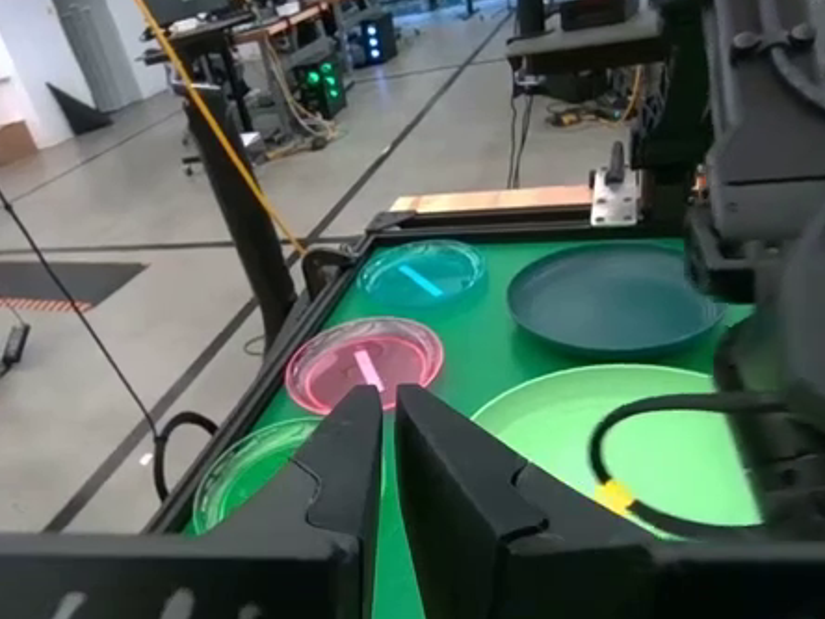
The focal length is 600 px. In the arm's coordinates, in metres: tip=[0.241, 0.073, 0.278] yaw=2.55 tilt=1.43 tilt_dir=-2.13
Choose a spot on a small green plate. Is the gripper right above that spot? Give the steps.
Small green plate: pixel (671, 458)
Going straight down, the gripper lands: below the picture
Offset right in the picture ~ 0.169 m
Offset up in the picture ~ 0.231 m
Picture right, in the arm's axes = (cos(yaw), sin(yaw)) = (cos(2.55), sin(2.55)) = (-0.830, 0.558)
Picture up, in the arm's axes = (-sin(yaw), cos(yaw)) = (-0.558, -0.830)
Move = offset right * picture right + offset up * picture up = 0.169 * (-0.830, 0.558) + 0.231 * (-0.558, -0.830) = (-0.269, -0.097) m
Target = tip + move = (0.241, 0.073) + (-0.269, -0.097) = (-0.028, -0.024) m
Length of the move = sqrt((-0.269)**2 + (-0.097)**2) = 0.286 m
Lined up (within 0.02 m)? 0.286 >= 0.02, so no
